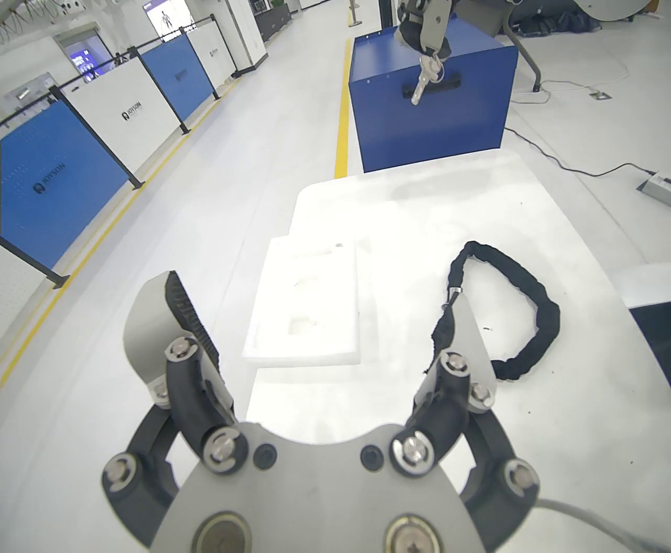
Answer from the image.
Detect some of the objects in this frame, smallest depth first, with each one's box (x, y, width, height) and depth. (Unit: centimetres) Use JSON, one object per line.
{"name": "black fabric chain lock", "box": [432, 241, 128, 139], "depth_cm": 34.8}
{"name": "white foam tray", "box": [243, 235, 117, 133], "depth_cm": 45.5}
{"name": "blue metal box", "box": [349, 18, 168, 154], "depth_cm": 64.9}
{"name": "white barrier panel", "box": [63, 59, 116, 113], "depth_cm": 283.2}
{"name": "blue barrier panel", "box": [142, 35, 71, 85], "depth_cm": 354.9}
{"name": "wall display screen", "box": [64, 35, 50, 47], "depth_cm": 380.7}
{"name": "white barrier panel", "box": [187, 21, 48, 68], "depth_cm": 422.1}

